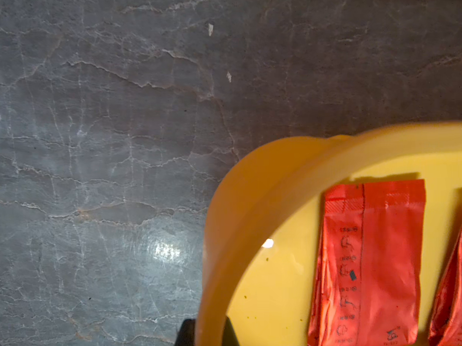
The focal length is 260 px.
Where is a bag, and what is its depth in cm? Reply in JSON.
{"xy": [364, 312], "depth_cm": 13.6}
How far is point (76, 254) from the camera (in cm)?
19.6
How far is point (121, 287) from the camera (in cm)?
19.7
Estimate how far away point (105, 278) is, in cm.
19.7
